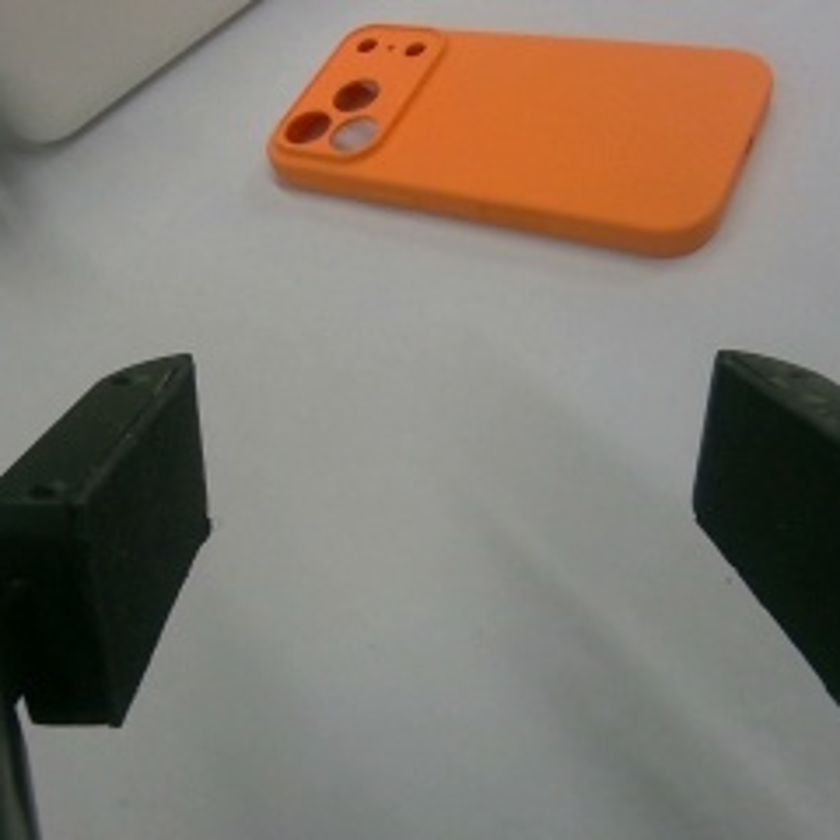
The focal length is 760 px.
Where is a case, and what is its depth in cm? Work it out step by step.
Location: (533, 113)
Edge pixels: (280, 121), (747, 157)
Size in pixels = √((747 - 280)² + (157 - 121)²) = 468 px
Physical size ≈ 15.0 cm
Distance = focal length × physical size / size in pixels = 760 × 15.0 / 468 = 24.4 cm
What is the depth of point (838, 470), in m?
0.08
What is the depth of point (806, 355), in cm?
18.1
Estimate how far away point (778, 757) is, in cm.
14.0
